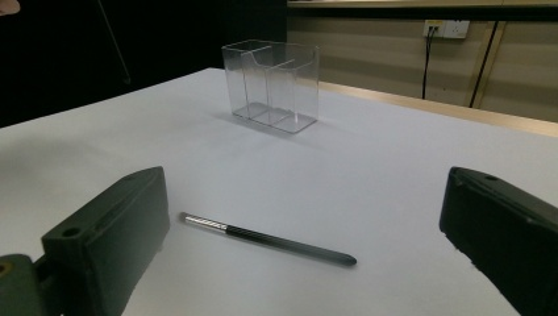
- am i right that the spot at [553, 82] is further from camera than the spot at [413, 74]
- nope
- What distance separates the spot at [553, 82] from the spot at [427, 21]?
- 53.6 centimetres
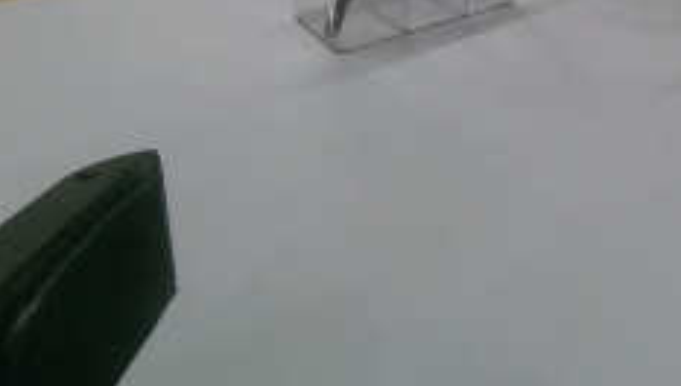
- am i right that the spot at [574, 1] is further from camera than the spot at [398, 358]
- yep
- What distance separates the spot at [264, 115] from the spot at [398, 358]?
- 14.2 centimetres
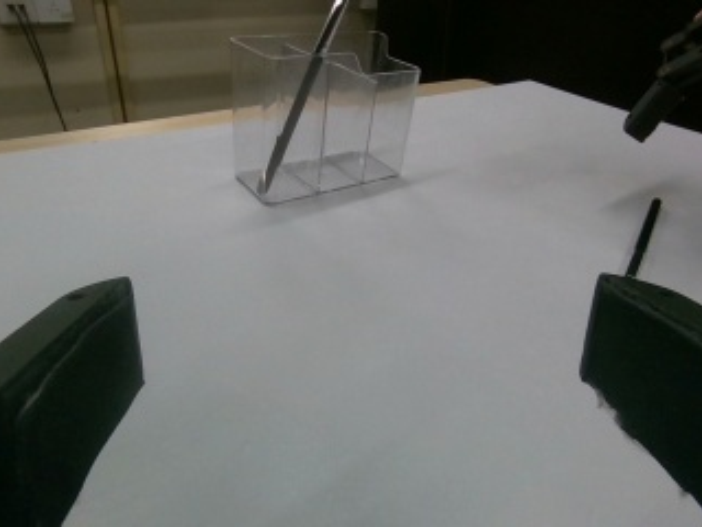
- am i right that the spot at [306, 492] is further from camera than the spot at [700, 157]
- nope
- What distance separates the spot at [573, 247] from the spot at [75, 198]?
- 34.3 centimetres
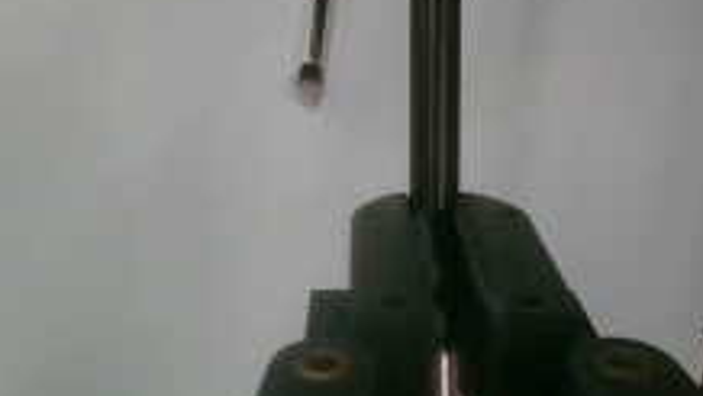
- am i right that the spot at [343, 217] is further from camera than the spot at [520, 1]
- nope
- What distance separates the spot at [520, 1] from the spot at [143, 53]?
- 13.7 centimetres
